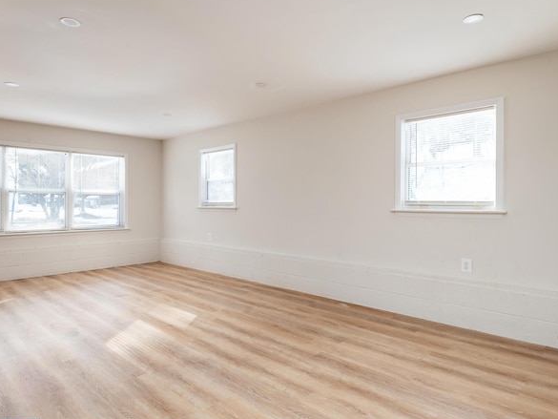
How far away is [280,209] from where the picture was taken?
5178mm

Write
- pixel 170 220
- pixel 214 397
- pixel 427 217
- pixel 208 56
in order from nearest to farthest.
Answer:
pixel 214 397, pixel 208 56, pixel 427 217, pixel 170 220

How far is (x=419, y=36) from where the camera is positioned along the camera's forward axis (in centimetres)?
284

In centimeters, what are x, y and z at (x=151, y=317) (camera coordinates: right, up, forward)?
(-136, -115, 370)

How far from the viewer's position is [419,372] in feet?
8.40

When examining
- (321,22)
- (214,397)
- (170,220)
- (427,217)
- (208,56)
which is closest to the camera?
(214,397)

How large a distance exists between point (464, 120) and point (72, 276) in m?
6.04

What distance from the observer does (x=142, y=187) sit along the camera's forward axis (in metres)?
7.08

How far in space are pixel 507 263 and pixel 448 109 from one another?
5.27 feet

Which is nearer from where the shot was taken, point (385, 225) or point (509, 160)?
point (509, 160)

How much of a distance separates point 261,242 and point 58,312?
9.09 feet

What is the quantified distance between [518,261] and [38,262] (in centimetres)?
662

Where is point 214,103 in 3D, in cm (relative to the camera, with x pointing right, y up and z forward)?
(-86, 140, 467)

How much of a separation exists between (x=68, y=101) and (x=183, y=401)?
160 inches

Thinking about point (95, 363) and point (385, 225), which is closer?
point (95, 363)

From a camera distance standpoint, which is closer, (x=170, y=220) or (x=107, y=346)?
(x=107, y=346)

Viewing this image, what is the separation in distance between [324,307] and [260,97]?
2675 millimetres

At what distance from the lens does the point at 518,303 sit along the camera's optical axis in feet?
10.6

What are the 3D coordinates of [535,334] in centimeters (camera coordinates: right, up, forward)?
(225, -110, 314)

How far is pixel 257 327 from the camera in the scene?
11.3 ft

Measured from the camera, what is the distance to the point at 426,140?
3.87 m

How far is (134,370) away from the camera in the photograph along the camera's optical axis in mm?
2517

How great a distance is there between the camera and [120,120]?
219 inches
